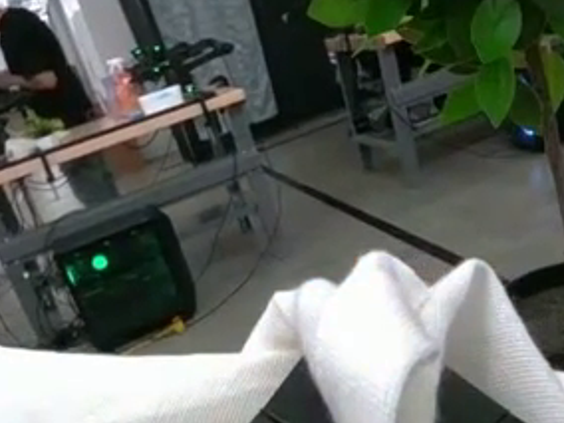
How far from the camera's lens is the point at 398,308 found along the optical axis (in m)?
0.084

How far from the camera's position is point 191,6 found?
4.845 meters

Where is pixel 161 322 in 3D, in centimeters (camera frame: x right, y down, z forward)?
(-53.2, 49.9, 287.0)

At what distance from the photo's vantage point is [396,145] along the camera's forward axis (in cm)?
369.6

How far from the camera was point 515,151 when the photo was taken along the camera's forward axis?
3.822m

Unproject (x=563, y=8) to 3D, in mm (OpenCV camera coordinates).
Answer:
(114, -82, 260)

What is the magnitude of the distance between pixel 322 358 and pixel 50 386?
0.059m

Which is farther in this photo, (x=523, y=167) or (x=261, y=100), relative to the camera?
(x=261, y=100)

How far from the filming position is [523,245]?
2.671 m

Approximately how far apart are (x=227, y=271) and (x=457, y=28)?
10.091ft

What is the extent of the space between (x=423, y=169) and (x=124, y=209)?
6.311 ft

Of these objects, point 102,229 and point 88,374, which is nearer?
point 88,374

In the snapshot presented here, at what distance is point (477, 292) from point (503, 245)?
9.170 feet

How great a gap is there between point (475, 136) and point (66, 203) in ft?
8.851

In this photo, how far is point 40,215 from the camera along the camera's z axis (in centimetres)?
302.3

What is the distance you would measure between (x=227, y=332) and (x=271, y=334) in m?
2.622

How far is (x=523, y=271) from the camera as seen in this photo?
8.102 feet

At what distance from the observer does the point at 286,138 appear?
5718 mm

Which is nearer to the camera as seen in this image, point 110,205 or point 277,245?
point 110,205

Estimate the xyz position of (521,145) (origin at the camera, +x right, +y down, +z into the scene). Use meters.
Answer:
(1.455, -0.395, 3.871)

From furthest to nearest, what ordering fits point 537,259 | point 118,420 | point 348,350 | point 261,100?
point 261,100, point 537,259, point 118,420, point 348,350

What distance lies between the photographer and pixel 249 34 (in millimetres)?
5124

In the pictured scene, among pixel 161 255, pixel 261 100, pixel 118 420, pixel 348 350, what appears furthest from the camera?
pixel 261 100
